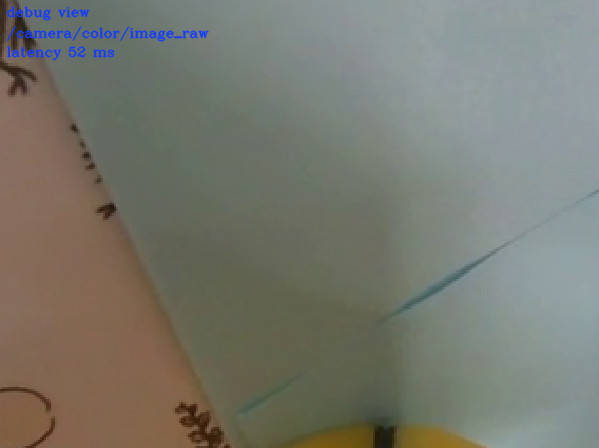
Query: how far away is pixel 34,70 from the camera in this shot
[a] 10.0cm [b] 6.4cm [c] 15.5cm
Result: [b]
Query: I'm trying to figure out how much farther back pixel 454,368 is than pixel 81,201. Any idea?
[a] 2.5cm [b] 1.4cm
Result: [a]
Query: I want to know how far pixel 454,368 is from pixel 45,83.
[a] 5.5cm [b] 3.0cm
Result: [a]
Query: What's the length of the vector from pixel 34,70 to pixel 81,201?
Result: 1.2cm
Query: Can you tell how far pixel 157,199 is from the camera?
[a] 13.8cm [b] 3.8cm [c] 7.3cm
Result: [c]
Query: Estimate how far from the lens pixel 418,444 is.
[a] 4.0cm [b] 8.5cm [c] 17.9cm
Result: [b]
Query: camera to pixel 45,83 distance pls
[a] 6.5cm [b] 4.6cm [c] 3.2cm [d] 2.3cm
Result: [a]
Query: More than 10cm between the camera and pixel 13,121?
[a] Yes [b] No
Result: [b]
